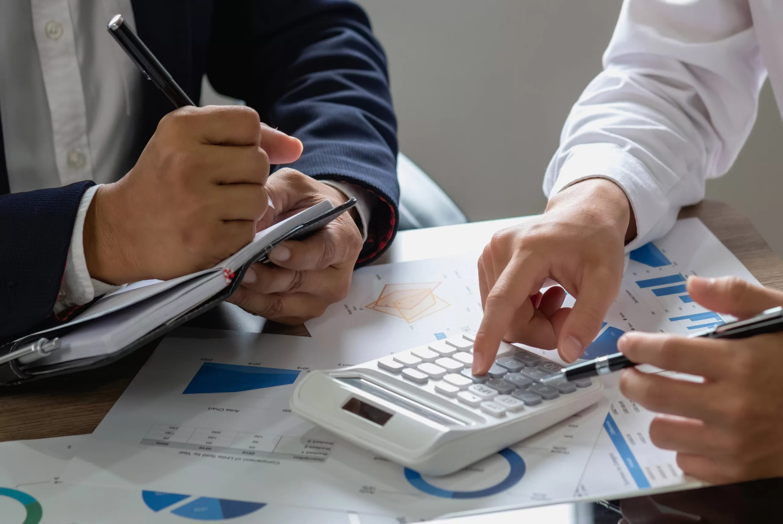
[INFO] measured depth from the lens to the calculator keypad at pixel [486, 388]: 46.1 centimetres
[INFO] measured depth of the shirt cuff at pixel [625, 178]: 60.1 centimetres
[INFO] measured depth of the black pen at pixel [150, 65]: 48.6 centimetres
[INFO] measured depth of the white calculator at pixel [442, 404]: 45.1 centimetres
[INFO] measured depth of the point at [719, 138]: 70.3 centimetres
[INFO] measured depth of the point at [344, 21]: 81.2 centimetres
